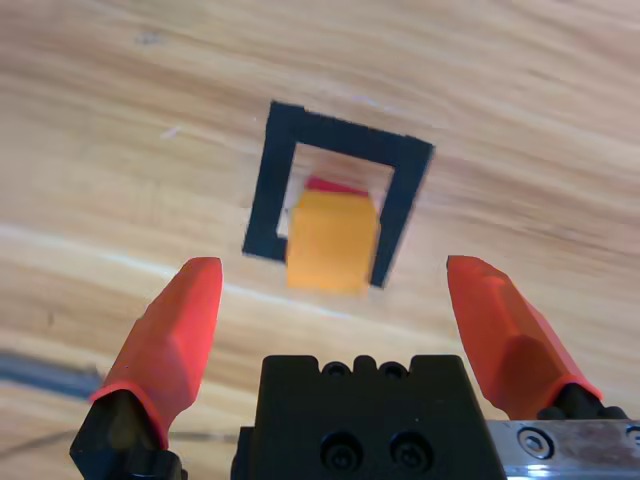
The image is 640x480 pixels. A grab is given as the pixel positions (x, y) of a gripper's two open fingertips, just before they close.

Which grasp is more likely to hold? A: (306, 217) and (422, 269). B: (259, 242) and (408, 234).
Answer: B

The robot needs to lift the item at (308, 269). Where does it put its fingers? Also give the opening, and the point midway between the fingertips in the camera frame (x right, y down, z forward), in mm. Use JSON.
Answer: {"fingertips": [[274, 226], [389, 239]], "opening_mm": 61, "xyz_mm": [6, -8, 209]}

